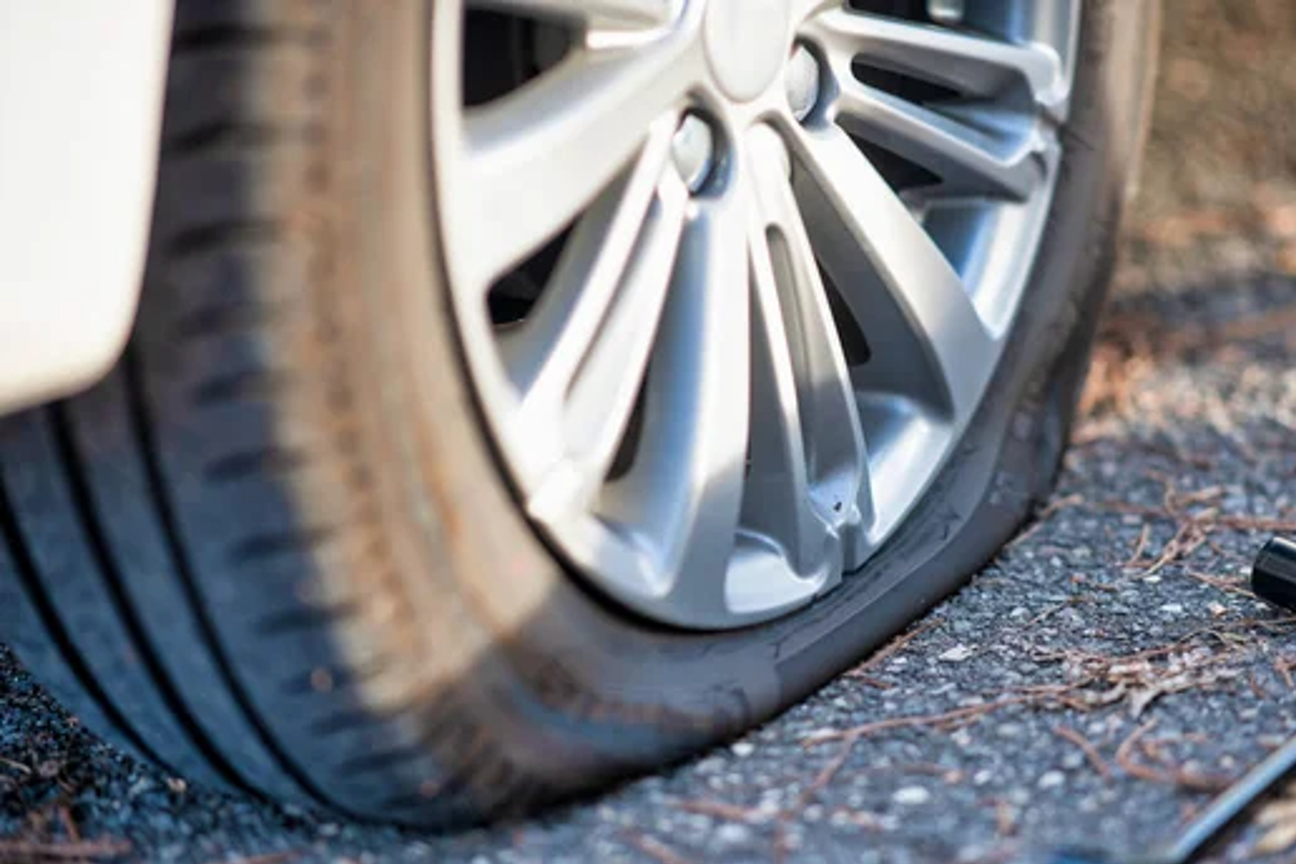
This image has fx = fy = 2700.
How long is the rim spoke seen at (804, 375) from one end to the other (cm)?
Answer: 16 cm
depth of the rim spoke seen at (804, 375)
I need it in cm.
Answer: 103 cm
